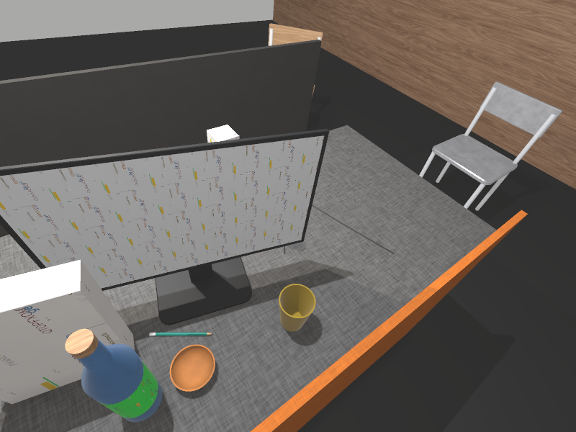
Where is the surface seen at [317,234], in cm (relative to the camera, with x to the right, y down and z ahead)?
(9.1, 5.6, 91.5)

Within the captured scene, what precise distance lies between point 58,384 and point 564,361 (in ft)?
7.33

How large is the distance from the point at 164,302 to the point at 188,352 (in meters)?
0.14

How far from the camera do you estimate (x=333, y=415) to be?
1321 millimetres

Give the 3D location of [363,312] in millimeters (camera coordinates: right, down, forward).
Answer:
(190, 243, 755)

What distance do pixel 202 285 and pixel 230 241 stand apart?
162 millimetres

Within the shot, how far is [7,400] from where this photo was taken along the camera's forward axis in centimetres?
53.9

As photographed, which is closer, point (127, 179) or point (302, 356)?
point (127, 179)

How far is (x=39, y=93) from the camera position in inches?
34.24

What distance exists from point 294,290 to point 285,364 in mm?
158

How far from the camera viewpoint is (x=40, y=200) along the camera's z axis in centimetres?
44.0

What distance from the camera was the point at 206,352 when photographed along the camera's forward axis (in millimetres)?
636

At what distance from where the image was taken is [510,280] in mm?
1935

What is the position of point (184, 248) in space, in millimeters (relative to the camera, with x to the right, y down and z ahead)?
(-219, 69, 633)

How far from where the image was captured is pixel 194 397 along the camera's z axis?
593 millimetres

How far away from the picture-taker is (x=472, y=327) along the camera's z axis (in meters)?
1.68

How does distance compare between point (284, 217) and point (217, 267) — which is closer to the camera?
point (284, 217)

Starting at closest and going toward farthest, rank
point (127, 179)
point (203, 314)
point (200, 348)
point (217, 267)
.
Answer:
1. point (127, 179)
2. point (200, 348)
3. point (203, 314)
4. point (217, 267)

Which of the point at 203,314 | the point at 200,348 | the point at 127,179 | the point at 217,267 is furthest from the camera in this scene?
the point at 217,267

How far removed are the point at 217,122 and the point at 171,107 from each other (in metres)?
0.21

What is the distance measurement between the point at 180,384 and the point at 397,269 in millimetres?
618

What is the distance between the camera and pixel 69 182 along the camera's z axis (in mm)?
436
